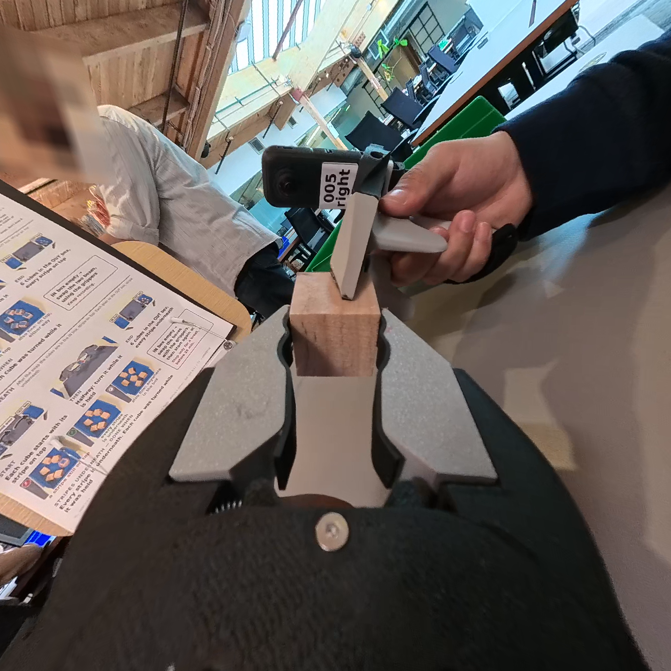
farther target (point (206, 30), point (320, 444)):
point (206, 30)
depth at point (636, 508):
118 millimetres
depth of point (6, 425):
308 millimetres
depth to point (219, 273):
1141 millimetres
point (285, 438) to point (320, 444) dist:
255 millimetres
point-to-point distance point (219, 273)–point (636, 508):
1226 millimetres
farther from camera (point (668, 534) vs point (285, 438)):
point (668, 534)
